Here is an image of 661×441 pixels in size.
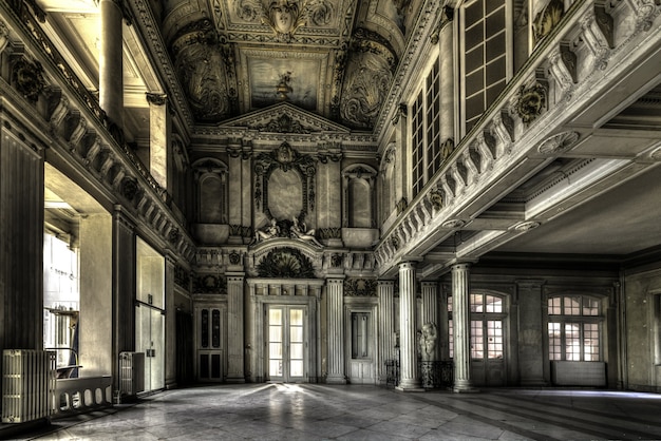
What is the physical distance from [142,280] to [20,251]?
25.5 feet

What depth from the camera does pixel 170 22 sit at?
54.0 feet

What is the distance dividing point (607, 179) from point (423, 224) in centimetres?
583

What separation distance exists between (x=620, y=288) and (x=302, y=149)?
13.2m

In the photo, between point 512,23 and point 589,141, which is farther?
point 512,23

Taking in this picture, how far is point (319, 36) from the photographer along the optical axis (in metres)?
18.9

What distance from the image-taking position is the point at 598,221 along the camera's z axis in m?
13.4

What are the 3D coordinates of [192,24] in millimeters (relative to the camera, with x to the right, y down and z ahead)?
(-4373, -6217, 17594)

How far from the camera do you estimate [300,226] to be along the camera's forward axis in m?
21.5

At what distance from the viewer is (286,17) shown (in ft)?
58.5

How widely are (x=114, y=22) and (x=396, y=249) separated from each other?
33.7 ft

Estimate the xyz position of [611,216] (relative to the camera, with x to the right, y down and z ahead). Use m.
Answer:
(6.58, -0.09, 12.95)

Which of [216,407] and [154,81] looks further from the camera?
[154,81]

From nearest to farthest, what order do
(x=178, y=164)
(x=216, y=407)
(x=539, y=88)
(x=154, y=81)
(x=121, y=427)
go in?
(x=539, y=88)
(x=121, y=427)
(x=216, y=407)
(x=154, y=81)
(x=178, y=164)

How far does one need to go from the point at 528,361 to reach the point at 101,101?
16814 millimetres

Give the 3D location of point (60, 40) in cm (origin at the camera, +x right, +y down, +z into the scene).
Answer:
(-694, -463, 1427)

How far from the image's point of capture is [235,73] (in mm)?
20734

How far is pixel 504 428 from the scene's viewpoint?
29.0 ft

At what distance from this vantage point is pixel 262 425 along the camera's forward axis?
29.1 feet

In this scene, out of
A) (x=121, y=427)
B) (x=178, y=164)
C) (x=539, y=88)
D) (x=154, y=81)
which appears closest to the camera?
(x=539, y=88)

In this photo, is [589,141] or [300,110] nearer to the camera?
[589,141]

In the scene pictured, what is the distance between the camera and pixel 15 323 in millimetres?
7273

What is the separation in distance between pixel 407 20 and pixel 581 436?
12.2m
